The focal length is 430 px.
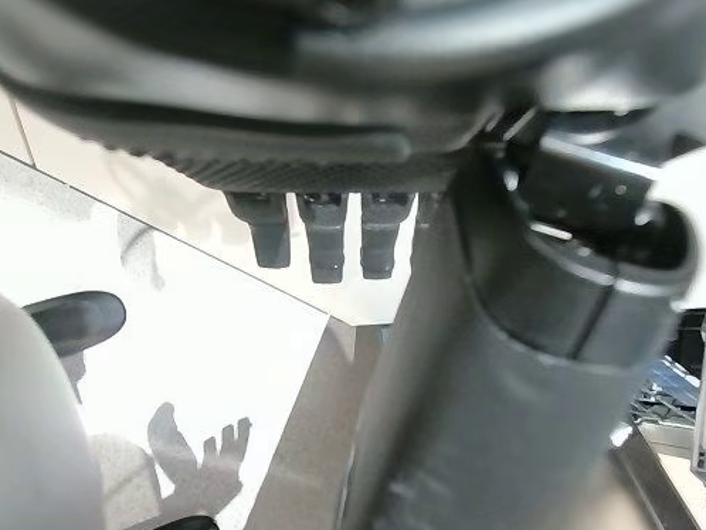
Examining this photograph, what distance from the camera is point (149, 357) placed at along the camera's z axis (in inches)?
24.33

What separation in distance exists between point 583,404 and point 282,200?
0.326ft

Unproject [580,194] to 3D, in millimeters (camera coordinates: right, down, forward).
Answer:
(29, -9, 54)

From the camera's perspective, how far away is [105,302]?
0.59m

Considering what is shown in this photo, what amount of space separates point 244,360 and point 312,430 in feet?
0.55

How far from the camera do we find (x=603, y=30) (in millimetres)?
48

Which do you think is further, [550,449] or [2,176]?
[2,176]

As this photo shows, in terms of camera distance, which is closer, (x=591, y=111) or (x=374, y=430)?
(x=591, y=111)

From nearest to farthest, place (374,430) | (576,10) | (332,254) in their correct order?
(576,10), (374,430), (332,254)

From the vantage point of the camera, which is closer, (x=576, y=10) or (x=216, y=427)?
(x=576, y=10)

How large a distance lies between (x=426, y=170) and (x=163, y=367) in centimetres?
64.1

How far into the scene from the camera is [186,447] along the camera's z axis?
2.041ft

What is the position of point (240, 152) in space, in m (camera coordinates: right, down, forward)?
(-0.016, -0.015, 0.063)

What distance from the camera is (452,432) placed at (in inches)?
2.52

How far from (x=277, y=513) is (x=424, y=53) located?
2.493ft

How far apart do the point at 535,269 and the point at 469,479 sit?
39mm

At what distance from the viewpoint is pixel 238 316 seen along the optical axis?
2.205 feet

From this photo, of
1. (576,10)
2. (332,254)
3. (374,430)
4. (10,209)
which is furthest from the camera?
(10,209)

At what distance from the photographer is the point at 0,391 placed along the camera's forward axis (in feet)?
0.63

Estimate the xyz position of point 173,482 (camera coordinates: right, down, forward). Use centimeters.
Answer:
(-26.0, 31.6, 61.0)

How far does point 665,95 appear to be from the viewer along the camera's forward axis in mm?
57

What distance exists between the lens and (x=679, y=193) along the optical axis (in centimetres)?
19.5

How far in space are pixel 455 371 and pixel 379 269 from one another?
10.3 centimetres
